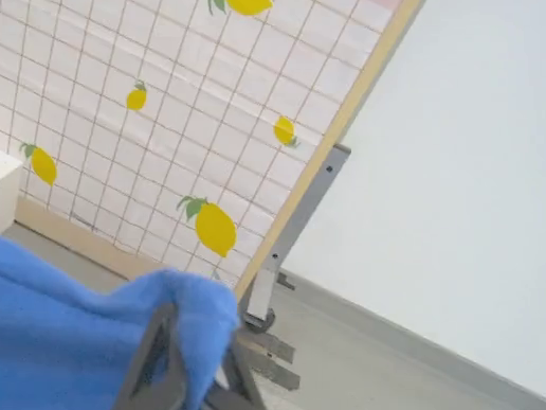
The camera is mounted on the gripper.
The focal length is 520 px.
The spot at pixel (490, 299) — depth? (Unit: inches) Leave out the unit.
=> 44.7
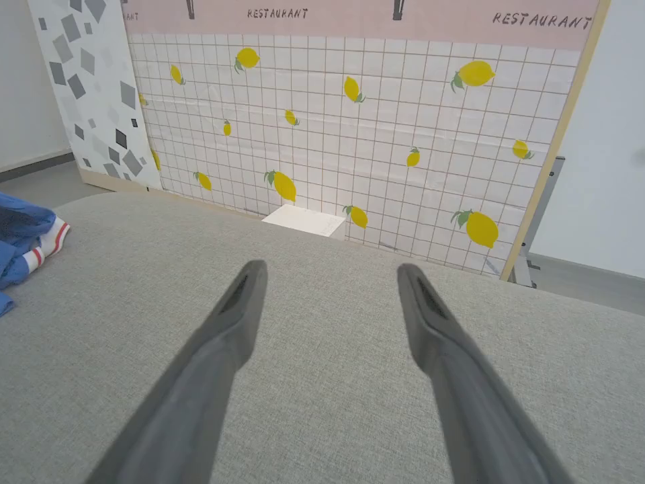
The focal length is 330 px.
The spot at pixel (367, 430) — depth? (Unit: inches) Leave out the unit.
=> 9.4
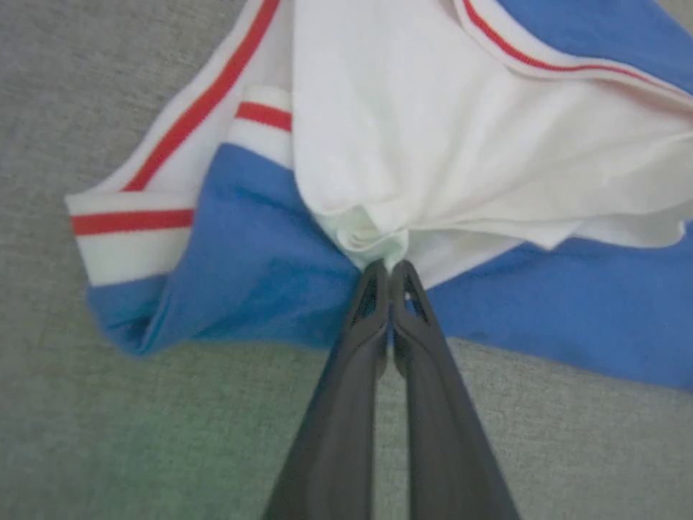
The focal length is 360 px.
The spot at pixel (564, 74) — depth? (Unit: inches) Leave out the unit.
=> 4.3
